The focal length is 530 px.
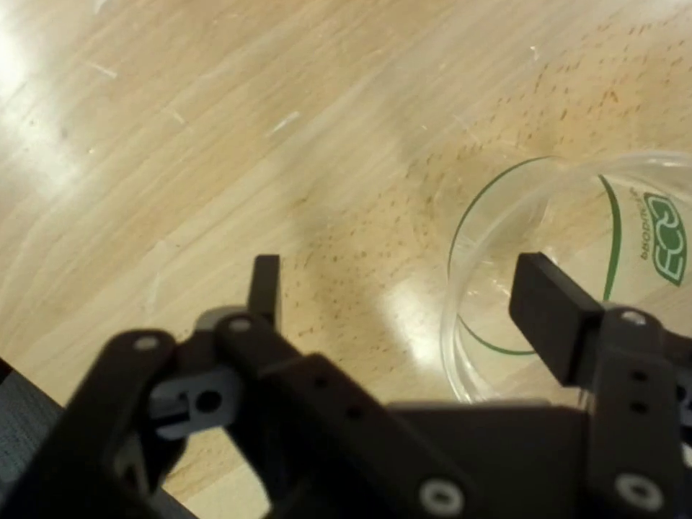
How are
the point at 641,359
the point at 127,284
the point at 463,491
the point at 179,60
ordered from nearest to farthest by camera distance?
the point at 463,491
the point at 641,359
the point at 179,60
the point at 127,284

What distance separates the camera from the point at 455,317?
0.833 feet

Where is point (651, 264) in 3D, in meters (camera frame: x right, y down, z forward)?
(0.138, 0.002, 0.247)

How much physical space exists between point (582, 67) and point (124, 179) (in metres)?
0.20

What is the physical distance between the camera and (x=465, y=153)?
0.744ft

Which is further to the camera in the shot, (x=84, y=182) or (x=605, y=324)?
(x=84, y=182)

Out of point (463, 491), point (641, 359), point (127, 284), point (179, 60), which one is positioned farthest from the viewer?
point (127, 284)

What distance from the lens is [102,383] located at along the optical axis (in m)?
0.09

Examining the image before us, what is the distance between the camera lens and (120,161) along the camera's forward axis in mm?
225

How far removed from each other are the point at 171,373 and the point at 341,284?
0.15 m

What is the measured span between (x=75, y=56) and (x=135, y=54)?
0.082 ft

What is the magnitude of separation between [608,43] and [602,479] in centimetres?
19.4

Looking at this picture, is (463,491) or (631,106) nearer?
(463,491)

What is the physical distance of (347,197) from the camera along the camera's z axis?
23.2cm

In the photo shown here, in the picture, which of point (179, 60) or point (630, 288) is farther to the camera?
point (630, 288)

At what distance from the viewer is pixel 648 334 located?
11.5cm

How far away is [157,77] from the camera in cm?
21.4

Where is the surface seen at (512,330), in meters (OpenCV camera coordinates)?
(0.079, 0.034, 0.257)

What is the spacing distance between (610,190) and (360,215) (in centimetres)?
10.8

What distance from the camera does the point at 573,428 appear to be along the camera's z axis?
91 mm

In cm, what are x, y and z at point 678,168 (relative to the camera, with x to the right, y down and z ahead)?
(14.0, -3.9, 23.2)

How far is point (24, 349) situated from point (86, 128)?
0.12 metres

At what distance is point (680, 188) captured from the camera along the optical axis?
0.23 meters
